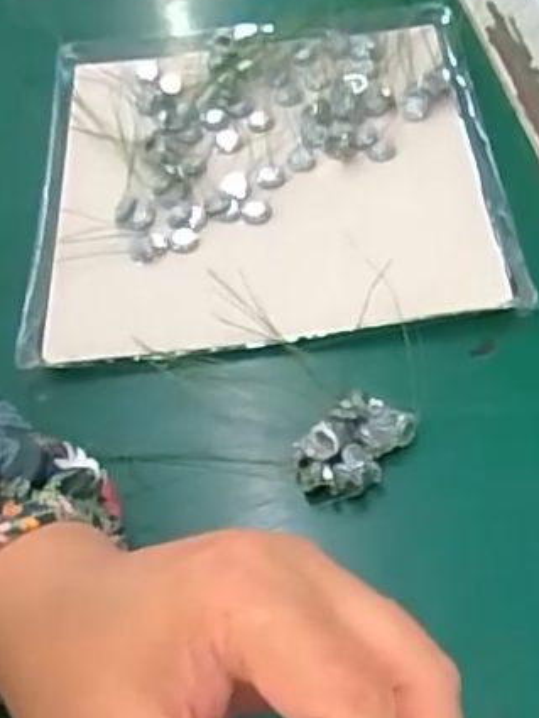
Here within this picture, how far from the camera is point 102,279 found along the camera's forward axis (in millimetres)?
400

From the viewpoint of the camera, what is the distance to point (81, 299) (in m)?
0.391

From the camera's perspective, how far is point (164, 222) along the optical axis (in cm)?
42.1

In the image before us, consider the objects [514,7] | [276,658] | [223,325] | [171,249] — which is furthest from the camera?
[514,7]

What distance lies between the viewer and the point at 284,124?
0.447 m

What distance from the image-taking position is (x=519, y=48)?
475 millimetres

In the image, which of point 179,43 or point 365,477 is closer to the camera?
point 365,477

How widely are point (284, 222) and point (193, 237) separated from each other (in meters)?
0.041

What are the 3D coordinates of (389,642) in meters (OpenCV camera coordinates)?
(0.026, 0.060, 0.204)

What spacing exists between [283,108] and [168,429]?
0.179 meters

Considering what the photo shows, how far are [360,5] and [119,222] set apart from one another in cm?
18.2

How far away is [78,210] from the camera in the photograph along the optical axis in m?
0.420

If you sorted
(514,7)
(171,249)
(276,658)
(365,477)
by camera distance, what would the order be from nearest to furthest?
(276,658) < (365,477) < (171,249) < (514,7)

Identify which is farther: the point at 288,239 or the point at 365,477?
the point at 288,239

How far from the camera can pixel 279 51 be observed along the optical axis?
478 mm

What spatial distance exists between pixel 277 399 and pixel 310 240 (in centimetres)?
7.3

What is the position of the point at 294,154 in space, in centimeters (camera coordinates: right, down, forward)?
(1.2, -9.6, 43.4)

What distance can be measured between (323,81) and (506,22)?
11.2cm

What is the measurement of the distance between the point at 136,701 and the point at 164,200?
26.5cm

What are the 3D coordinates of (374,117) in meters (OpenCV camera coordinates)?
(0.050, -0.116, 0.444)

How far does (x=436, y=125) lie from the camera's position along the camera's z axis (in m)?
0.434

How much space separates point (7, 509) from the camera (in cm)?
27.0
